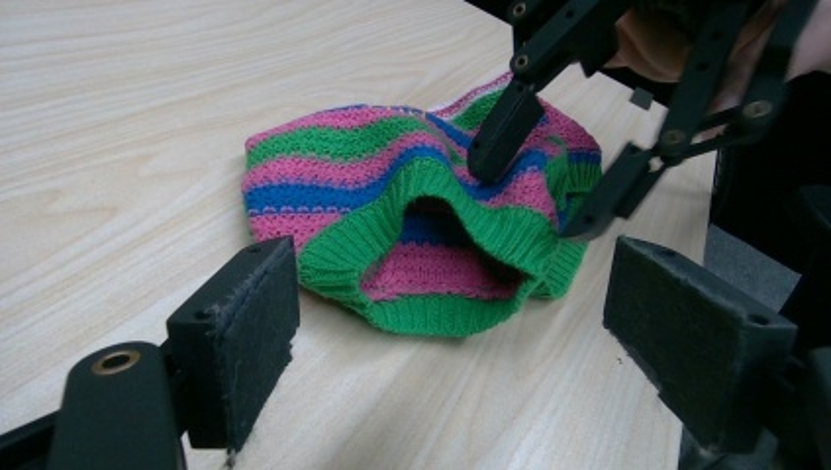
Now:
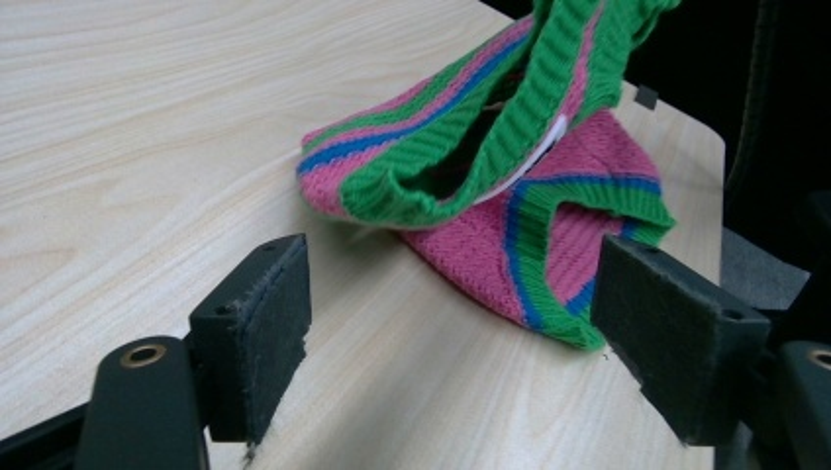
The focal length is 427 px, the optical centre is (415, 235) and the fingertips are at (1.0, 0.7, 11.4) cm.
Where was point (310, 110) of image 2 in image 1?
[321, 102]
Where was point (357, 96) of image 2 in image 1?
[364, 91]
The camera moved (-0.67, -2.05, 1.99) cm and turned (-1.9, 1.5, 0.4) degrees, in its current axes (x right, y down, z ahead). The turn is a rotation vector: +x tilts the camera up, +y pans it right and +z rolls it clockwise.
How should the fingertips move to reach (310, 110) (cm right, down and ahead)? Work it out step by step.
Same point in image 1: (321, 102)
Lens distortion: small
Without the rotation = (321, 102) rotated by (1.9, -1.5, -0.4) degrees = (307, 86)
Parallax in y = 86 − 110 = -24 px
Pixels from centre = 86 − 235 = -149 px
Depth = (focal length × move down − pixels from centre × move ahead) ÷ parallax = (427 × (-2.05) − (-149) × 1.99) ÷ (-24) = (-875.35 − (-296.51)) ÷ (-24) = -578.84 ÷ (-24) = 24.1 cm
Right of the camera = (x − centre x) × depth ÷ focal length = (310 − 415) × 24.1 ÷ 427 = -5.9 cm
Down from the camera = (y − centre y) × depth ÷ focal length = (110 − 235) × 24.1 ÷ 427 = -7.1 cm
From the fingertips = (right, down, depth) − fingertips = (-5.9, -7.1, 24.1) − (1.0, 0.7, 11.4) = (-6.9, -7.8, 12.7) cm
Between the fingers? no
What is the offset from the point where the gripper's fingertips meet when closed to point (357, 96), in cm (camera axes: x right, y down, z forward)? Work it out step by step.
Same point in image 1: (364, 91)
Lens distortion: small
Without the rotation = (364, 91) rotated by (1.9, -1.5, -0.4) degrees = (351, 75)
Parallax in y = 75 − 96 = -21 px
Pixels from centre = 75 − 235 = -160 px
Depth = (focal length × move down − pixels from centre × move ahead) ÷ parallax = (427 × (-2.05) − (-160) × 1.99) ÷ (-21) = (-875.35 − (-318.4)) ÷ (-21) = -556.95 ÷ (-21) = 26.5 cm
Right of the camera = (x − centre x) × depth ÷ focal length = (357 − 415) × 26.5 ÷ 427 = -3.6 cm
Down from the camera = (y − centre y) × depth ÷ focal length = (96 − 235) × 26.5 ÷ 427 = -8.6 cm
From the fingertips = (right, down, depth) − fingertips = (-3.6, -8.6, 26.5) − (1.0, 0.7, 11.4) = (-4.6, -9.3, 15.1) cm
Between the fingers? no
